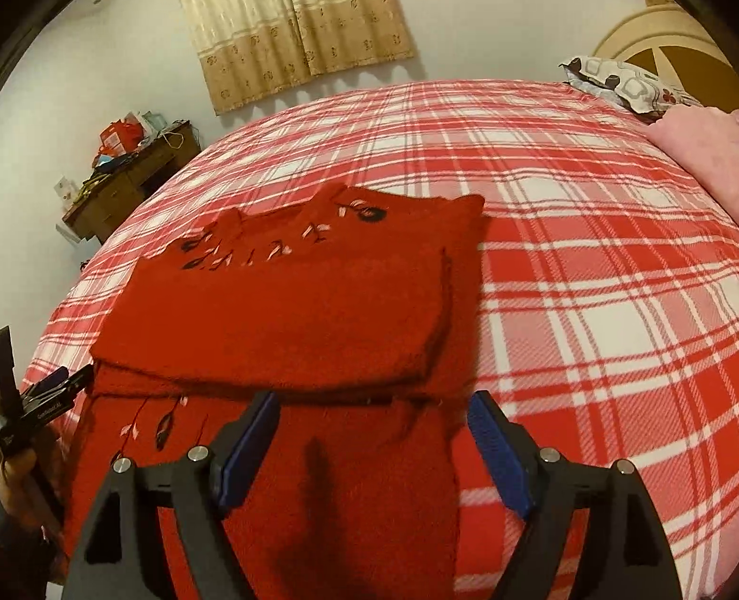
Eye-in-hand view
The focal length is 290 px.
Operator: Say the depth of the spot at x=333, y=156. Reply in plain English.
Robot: The z-distance from the camera to the spot at x=333, y=156 is 0.399 metres.
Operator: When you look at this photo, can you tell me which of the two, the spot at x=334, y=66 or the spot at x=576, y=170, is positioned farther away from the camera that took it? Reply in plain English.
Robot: When the spot at x=334, y=66 and the spot at x=576, y=170 are compared by camera distance, the farther is the spot at x=334, y=66.
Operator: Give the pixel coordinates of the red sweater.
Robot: x=293, y=311
